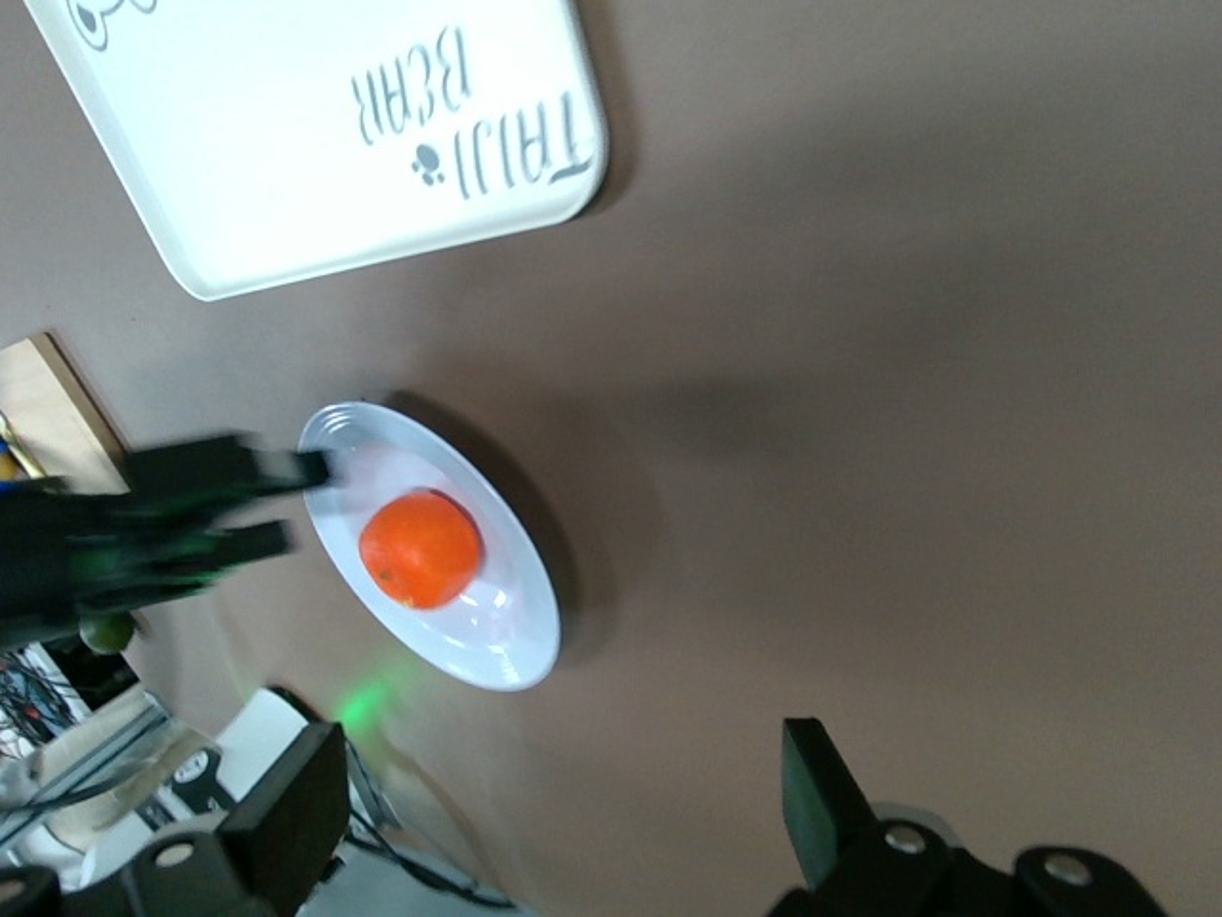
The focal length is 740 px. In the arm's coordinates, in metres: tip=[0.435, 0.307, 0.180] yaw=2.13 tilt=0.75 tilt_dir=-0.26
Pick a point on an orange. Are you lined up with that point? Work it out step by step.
Orange: pixel (422, 545)
Going straight down, the gripper lands at: (851, 385)
Error right in the picture ≈ -0.216 m
Error up in the picture ≈ -0.149 m
Picture right, in the arm's axes = (cos(yaw), sin(yaw)) = (cos(2.13), sin(2.13)) = (-0.531, 0.848)
Picture up, in the arm's axes = (-sin(yaw), cos(yaw)) = (-0.848, -0.531)
Move = error right · picture right + error up · picture up = -0.216 · (-0.531, 0.848) + (-0.149) · (-0.848, -0.531) = (0.241, -0.104) m
New position = tip + move = (0.435, 0.307) + (0.241, -0.104) = (0.676, 0.203) m
Distance to move = √(0.241² + (-0.104)²) = 0.262 m
Lined up (within 0.02 m)? 0.262 ≥ 0.02, so no
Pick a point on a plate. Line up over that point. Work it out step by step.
Plate: pixel (493, 639)
Going straight down, the gripper lands at: (851, 385)
Error right in the picture ≈ -0.200 m
Error up in the picture ≈ -0.249 m
Picture right, in the arm's axes = (cos(yaw), sin(yaw)) = (cos(2.13), sin(2.13)) = (-0.531, 0.848)
Picture up, in the arm's axes = (-sin(yaw), cos(yaw)) = (-0.848, -0.531)
Move = error right · picture right + error up · picture up = -0.200 · (-0.531, 0.848) + (-0.249) · (-0.848, -0.531) = (0.317, -0.037) m
New position = tip + move = (0.435, 0.307) + (0.317, -0.037) = (0.752, 0.270) m
Distance to move = √(0.317² + (-0.037)²) = 0.319 m
Lined up to begin with (within 0.02 m)? 0.319 ≥ 0.02, so no
